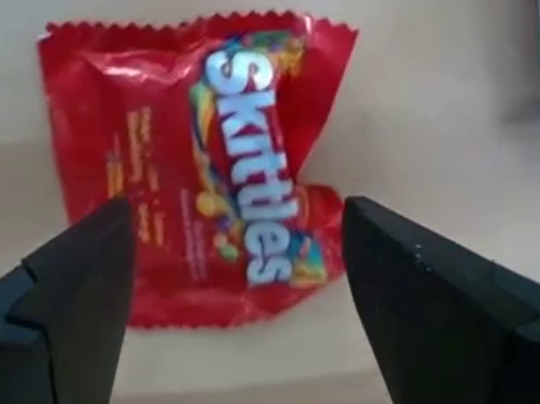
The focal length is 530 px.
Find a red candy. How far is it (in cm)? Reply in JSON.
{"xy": [190, 104], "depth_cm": 12.4}
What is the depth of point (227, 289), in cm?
13.5
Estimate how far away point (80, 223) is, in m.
0.092
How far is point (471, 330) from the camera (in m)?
0.065
